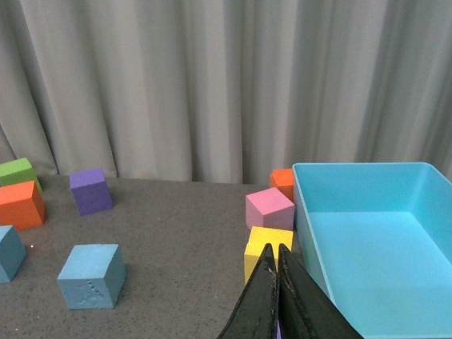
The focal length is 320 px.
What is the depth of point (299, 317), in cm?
6.9
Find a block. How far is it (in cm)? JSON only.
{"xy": [93, 273], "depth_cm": 39.2}
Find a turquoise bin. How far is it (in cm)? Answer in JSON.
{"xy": [398, 248], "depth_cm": 51.2}
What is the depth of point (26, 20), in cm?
53.6
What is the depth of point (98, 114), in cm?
64.0
